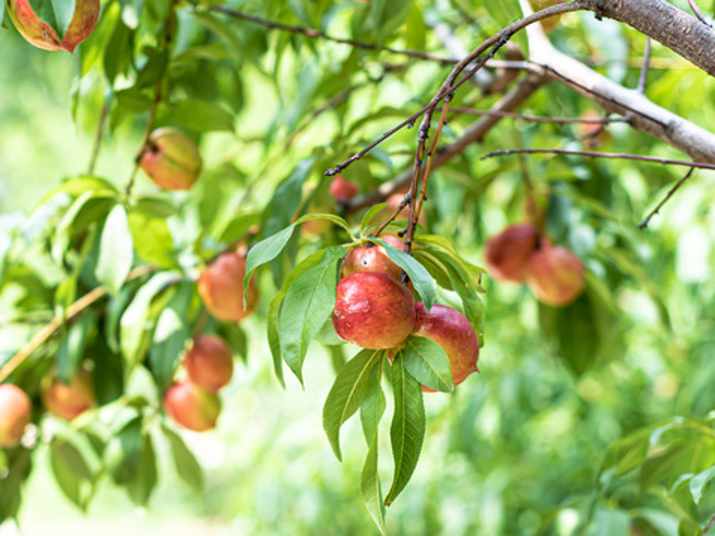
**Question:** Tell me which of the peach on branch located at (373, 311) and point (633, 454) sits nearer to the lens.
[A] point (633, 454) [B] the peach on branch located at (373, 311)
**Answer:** [B]

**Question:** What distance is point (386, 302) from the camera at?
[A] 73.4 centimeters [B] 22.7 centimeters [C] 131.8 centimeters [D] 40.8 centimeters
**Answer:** [A]

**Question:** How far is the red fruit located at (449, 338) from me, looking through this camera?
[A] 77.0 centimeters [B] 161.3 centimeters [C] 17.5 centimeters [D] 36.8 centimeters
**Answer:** [A]

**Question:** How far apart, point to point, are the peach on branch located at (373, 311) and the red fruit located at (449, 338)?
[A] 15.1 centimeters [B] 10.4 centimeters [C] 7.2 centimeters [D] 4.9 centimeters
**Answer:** [C]

